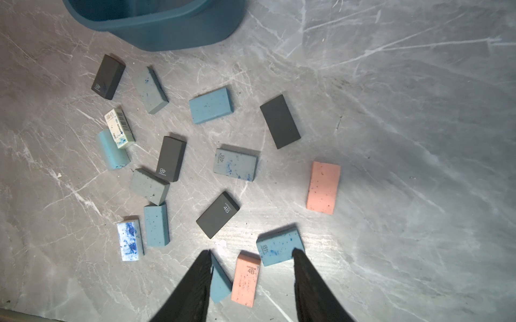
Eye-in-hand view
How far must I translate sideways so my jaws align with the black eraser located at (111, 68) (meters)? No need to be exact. left 0.17
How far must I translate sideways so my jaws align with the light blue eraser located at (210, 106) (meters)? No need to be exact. left 0.05
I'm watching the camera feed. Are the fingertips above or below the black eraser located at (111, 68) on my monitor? Below
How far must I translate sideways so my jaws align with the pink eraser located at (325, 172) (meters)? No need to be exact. right 0.07
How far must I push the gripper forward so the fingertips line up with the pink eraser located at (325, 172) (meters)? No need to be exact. 0.08
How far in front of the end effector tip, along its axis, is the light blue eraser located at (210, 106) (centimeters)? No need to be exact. 13
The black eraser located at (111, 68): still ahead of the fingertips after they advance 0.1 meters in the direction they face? Yes
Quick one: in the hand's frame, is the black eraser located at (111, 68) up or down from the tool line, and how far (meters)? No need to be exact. up 0.08
